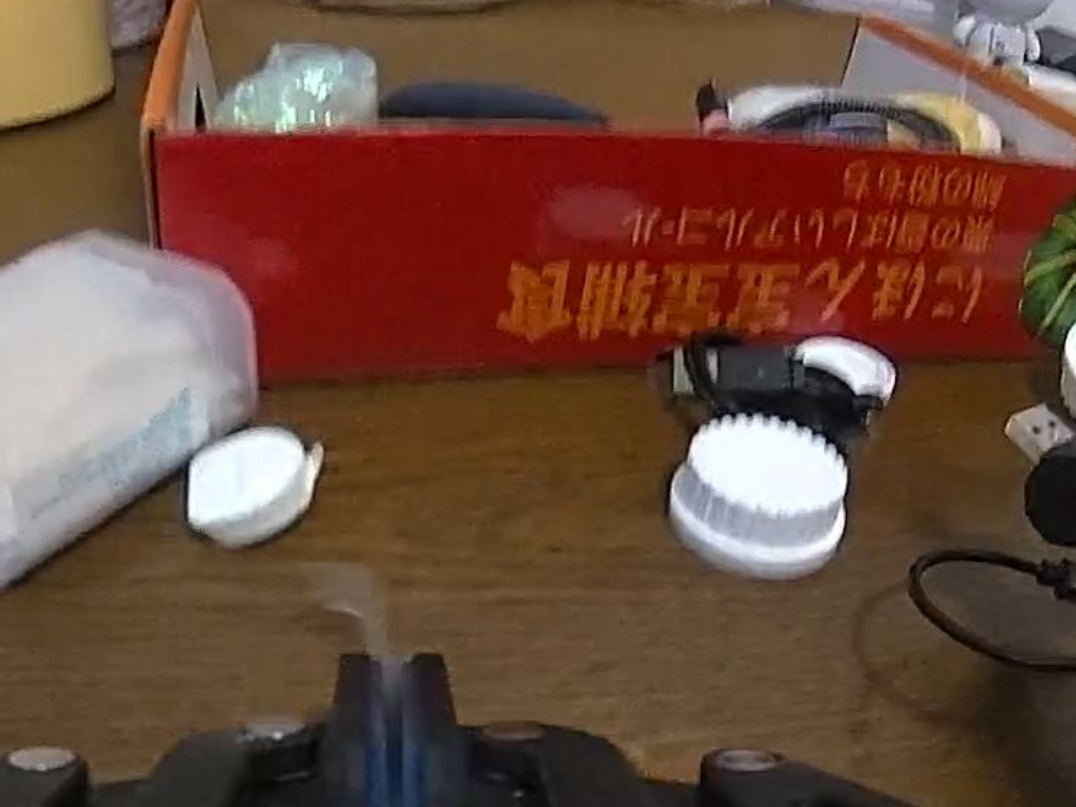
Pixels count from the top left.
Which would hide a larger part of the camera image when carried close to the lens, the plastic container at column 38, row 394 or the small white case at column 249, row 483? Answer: the plastic container
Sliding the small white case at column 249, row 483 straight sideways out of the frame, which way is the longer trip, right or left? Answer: right
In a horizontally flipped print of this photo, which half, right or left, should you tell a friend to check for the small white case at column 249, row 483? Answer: right
